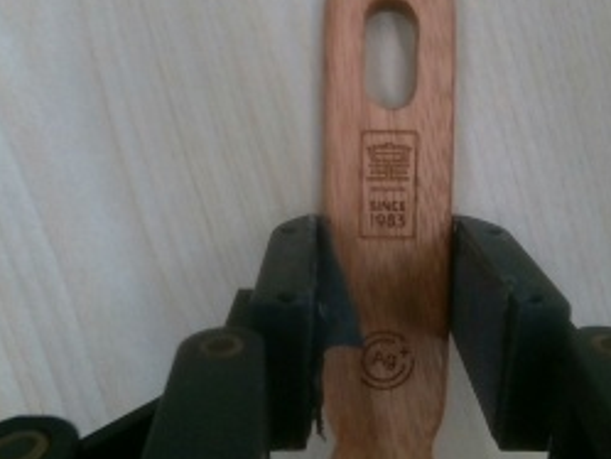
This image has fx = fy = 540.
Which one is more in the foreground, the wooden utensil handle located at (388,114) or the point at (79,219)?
wooden utensil handle located at (388,114)
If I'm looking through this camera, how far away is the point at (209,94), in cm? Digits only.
11.3
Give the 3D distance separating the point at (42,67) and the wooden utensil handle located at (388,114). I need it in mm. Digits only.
74
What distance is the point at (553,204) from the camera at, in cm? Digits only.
11.4
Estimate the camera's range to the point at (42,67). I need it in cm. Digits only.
11.3
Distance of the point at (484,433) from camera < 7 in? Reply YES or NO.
YES
